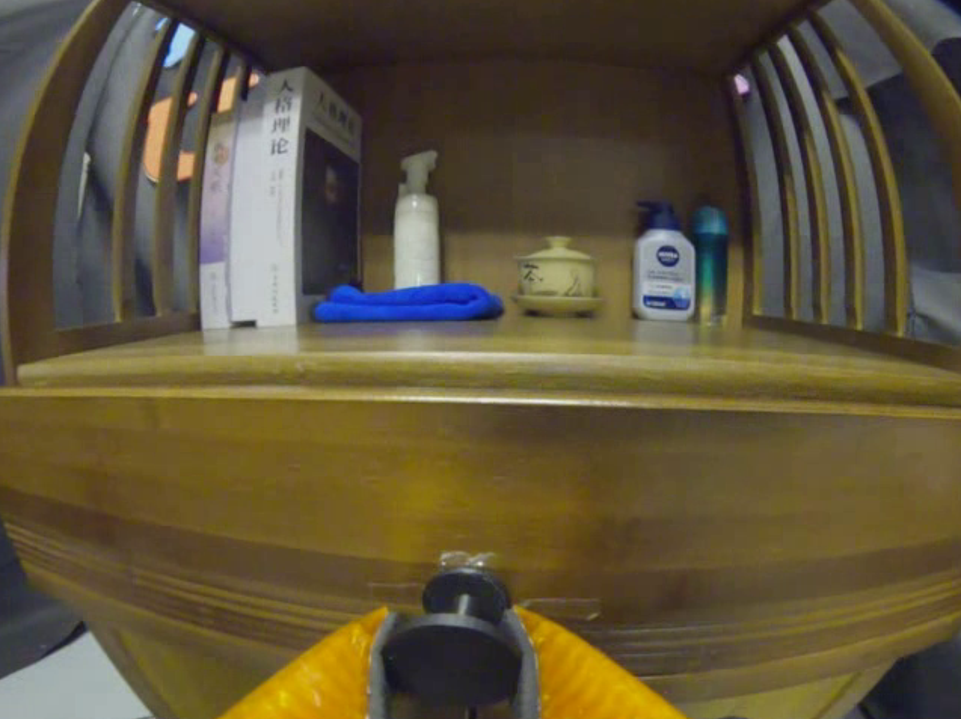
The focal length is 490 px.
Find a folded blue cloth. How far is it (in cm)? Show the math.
Location: (408, 303)
Endpoints: (315, 305), (499, 300)
Apparent size = sqrt((499 - 315)^2 + (305 - 300)^2) = 184 px
Actual size ≈ 14.7 cm
Depth = focal length * actual size / apparent size = 490 * 14.7 / 184 = 39.1 cm
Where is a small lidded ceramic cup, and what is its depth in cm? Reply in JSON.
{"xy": [557, 273], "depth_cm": 40.3}
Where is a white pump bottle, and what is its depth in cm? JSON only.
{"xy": [417, 223], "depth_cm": 43.6}
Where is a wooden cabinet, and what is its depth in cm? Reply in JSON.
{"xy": [506, 507], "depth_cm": 15.1}
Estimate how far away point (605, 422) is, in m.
0.143
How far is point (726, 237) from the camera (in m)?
0.418
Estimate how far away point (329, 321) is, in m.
0.367
